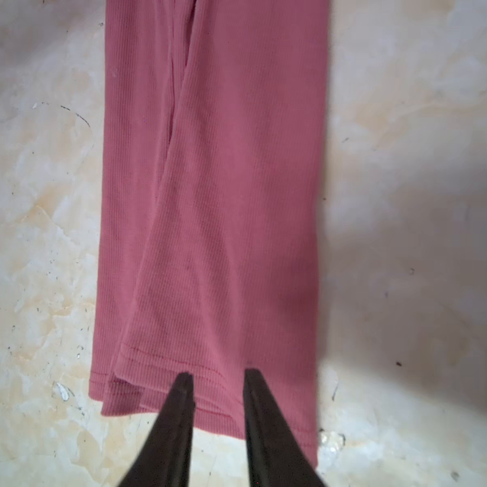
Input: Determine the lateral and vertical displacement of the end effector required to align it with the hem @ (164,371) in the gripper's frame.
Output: It's 3.0 centimeters to the left and 5.0 centimeters down.
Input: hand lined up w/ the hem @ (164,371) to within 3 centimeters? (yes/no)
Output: no
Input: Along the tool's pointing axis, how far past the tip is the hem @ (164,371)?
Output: Roughly 5.0 centimeters ahead of the tips.
